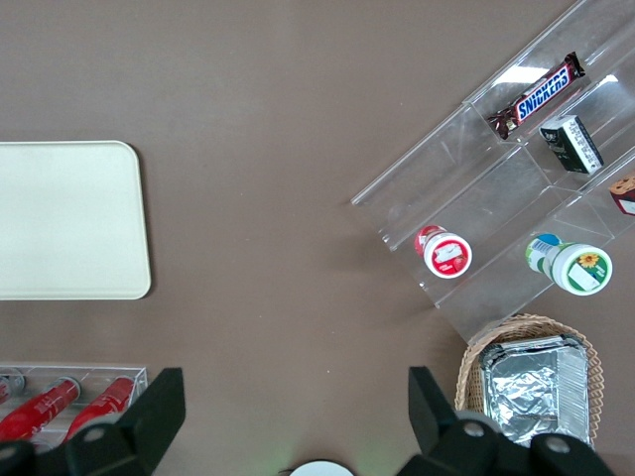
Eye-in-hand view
Prompt: The spot at column 276, row 105 is how far from the camera, in centimetres?
Response: 57.5

Prompt: How distant is the cream-beige tray at pixel column 69, row 219 from the spot at column 174, row 306, in centimetres? If it isn't there, say 'None'.
Response: 20.9

